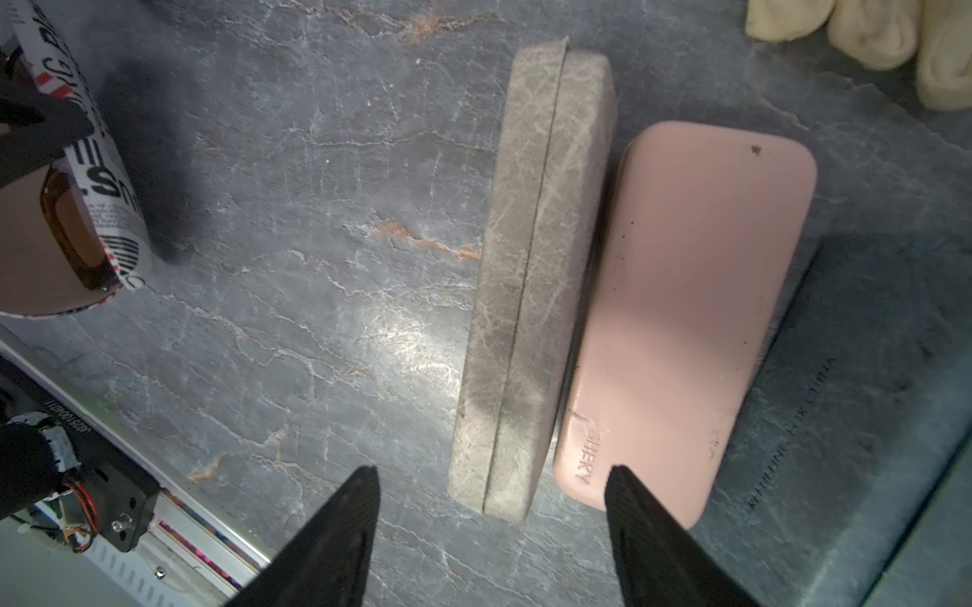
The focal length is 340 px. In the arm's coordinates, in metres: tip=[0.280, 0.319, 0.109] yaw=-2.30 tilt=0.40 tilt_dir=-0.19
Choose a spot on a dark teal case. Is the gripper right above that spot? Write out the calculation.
Dark teal case: pixel (842, 446)
Where the gripper would land: (506, 433)
Gap right in the image: about 0.113 m
Gap up in the image: about 0.000 m
Image right, in the arm's axes = (cos(yaw), sin(yaw)) = (cos(-2.30), sin(-2.30)) = (-0.666, -0.746)
Image up, in the arm's axes = (-sin(yaw), cos(yaw)) = (0.746, -0.666)
Move = gap right * image right + gap up * image up = 0.113 * (-0.666, -0.746) + 0.000 * (0.746, -0.666) = (-0.075, -0.084) m
New position = tip + move = (0.280, 0.319) + (-0.075, -0.084) = (0.205, 0.235) m
Length of the move = sqrt((-0.075)^2 + (-0.084)^2) = 0.113 m
Lined up (within 0.02 m)? 0.113 >= 0.02, so no
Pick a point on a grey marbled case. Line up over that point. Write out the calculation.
Grey marbled case: pixel (536, 263)
Where the gripper would land: (506, 433)
Gap right in the image: about 0.009 m
Gap up in the image: about 0.058 m
Image right, in the arm's axes = (cos(yaw), sin(yaw)) = (cos(-2.30), sin(-2.30)) = (-0.666, -0.746)
Image up, in the arm's axes = (-sin(yaw), cos(yaw)) = (0.746, -0.666)
Move = gap right * image right + gap up * image up = 0.009 * (-0.666, -0.746) + 0.058 * (0.746, -0.666) = (0.037, -0.045) m
New position = tip + move = (0.280, 0.319) + (0.037, -0.045) = (0.317, 0.274) m
Length of the move = sqrt(0.037^2 + (-0.045)^2) = 0.058 m
Already lined up (within 0.02 m)? 0.058 >= 0.02, so no
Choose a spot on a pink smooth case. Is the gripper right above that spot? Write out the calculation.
Pink smooth case: pixel (685, 314)
Where the gripper would land: (506, 433)
Gap right in the image: about 0.067 m
Gap up in the image: about 0.038 m
Image right, in the arm's axes = (cos(yaw), sin(yaw)) = (cos(-2.30), sin(-2.30)) = (-0.666, -0.746)
Image up, in the arm's axes = (-sin(yaw), cos(yaw)) = (0.746, -0.666)
Move = gap right * image right + gap up * image up = 0.067 * (-0.666, -0.746) + 0.038 * (0.746, -0.666) = (-0.016, -0.075) m
New position = tip + move = (0.280, 0.319) + (-0.016, -0.075) = (0.264, 0.244) m
Length of the move = sqrt((-0.016)^2 + (-0.075)^2) = 0.077 m
Lined up (within 0.02 m)? 0.077 >= 0.02, so no
